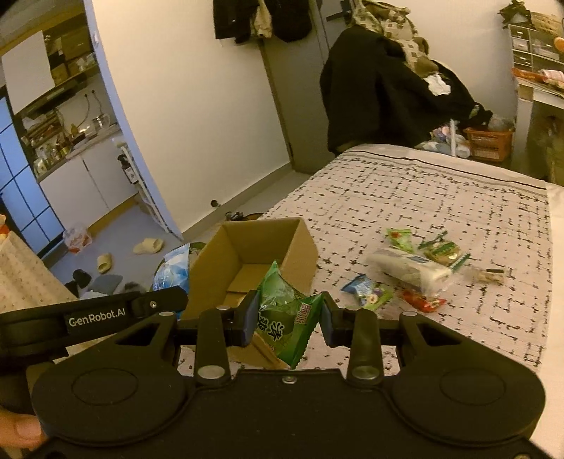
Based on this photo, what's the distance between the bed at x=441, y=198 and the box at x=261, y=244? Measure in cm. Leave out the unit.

38.0

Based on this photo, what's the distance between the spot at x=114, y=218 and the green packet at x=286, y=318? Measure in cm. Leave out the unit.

265.4

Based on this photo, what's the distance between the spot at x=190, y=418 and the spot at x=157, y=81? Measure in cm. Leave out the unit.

149.1

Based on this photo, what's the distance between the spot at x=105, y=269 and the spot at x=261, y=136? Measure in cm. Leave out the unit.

140.5

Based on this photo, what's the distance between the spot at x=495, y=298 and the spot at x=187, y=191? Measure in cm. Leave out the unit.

148.2

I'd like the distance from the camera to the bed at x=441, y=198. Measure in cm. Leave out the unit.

48.7

